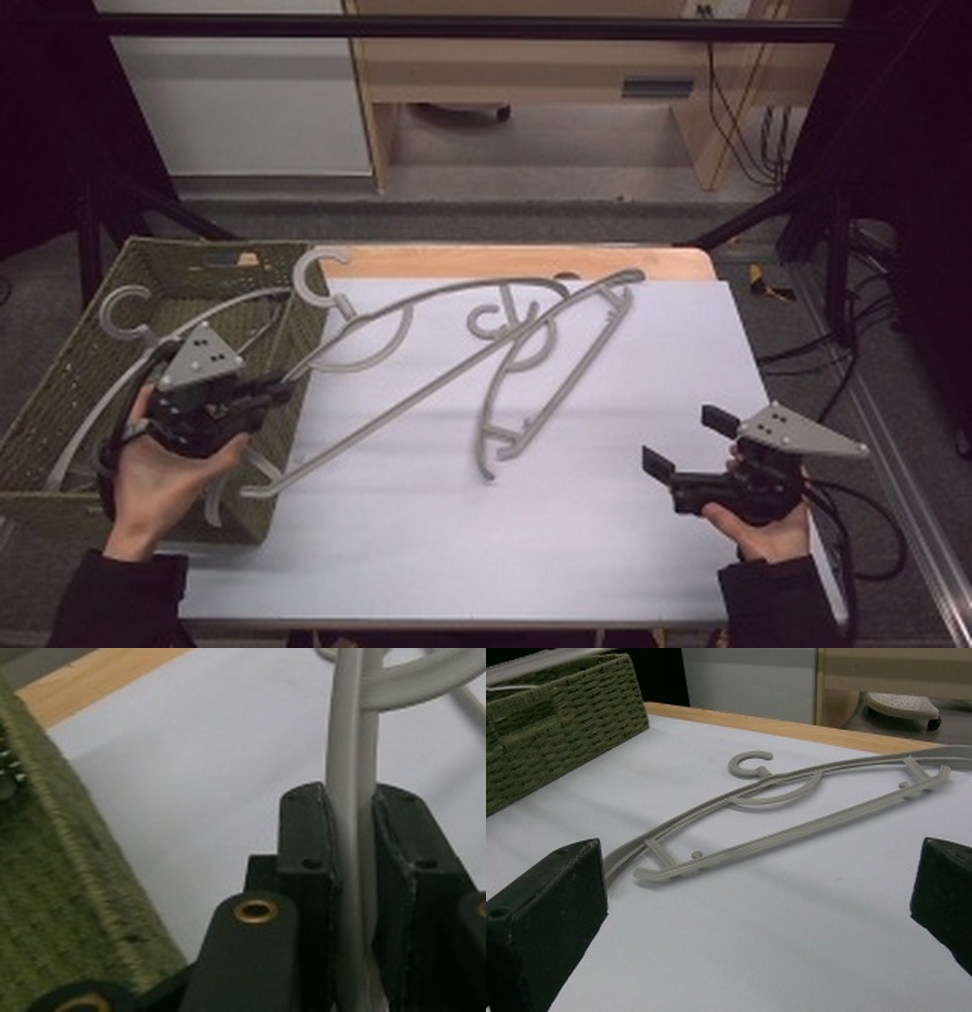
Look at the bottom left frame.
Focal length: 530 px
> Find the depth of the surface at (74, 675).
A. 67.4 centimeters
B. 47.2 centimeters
B
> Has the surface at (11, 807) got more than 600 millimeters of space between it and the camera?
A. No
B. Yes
A
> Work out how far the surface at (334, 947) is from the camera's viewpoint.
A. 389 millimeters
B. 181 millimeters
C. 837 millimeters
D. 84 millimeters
D
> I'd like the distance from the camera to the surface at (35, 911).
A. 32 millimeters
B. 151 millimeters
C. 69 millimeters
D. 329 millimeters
D
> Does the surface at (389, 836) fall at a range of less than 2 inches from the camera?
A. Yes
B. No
B
